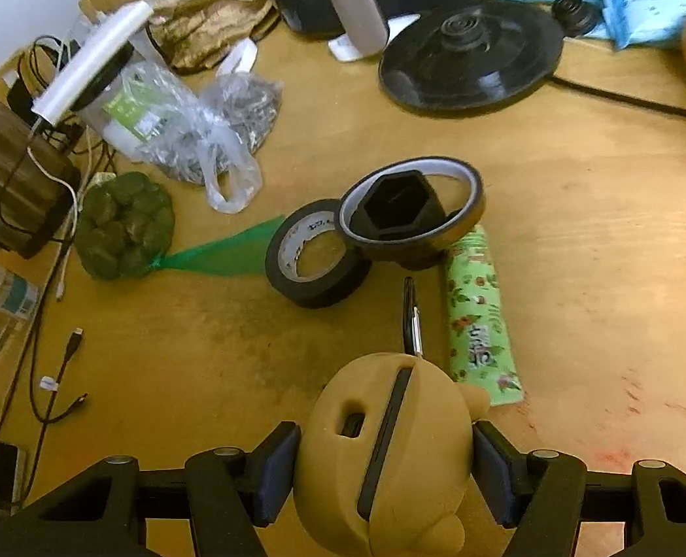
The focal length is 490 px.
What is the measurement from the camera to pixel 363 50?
1.251 ft

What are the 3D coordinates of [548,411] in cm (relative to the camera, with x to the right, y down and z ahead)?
(10.0, 6.4, 21.9)

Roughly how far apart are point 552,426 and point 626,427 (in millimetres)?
37

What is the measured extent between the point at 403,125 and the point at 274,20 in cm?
30.3

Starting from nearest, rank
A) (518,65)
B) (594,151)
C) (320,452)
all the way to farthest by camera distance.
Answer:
(320,452), (594,151), (518,65)

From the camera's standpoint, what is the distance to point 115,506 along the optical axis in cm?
6.9

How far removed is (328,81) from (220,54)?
0.214 metres

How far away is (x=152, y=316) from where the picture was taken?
386mm

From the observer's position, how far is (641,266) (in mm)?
228

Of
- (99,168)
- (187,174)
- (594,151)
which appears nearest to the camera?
(594,151)

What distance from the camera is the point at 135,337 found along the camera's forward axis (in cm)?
38.6

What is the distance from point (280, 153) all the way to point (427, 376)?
32.3 centimetres

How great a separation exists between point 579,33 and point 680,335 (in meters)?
0.249

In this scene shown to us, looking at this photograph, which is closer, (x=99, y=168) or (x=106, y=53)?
(x=106, y=53)

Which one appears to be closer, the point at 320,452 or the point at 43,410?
the point at 320,452

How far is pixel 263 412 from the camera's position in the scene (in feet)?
0.965

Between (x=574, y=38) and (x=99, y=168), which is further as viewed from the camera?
(x=99, y=168)

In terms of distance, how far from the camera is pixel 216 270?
1.220 feet

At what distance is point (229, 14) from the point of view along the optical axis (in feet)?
1.893

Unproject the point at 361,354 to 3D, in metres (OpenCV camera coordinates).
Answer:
(0.011, 0.044, 0.282)

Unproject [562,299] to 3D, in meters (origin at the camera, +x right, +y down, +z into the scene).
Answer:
(0.115, 0.010, 0.241)

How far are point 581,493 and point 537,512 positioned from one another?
11mm

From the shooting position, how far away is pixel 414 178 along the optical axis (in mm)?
265
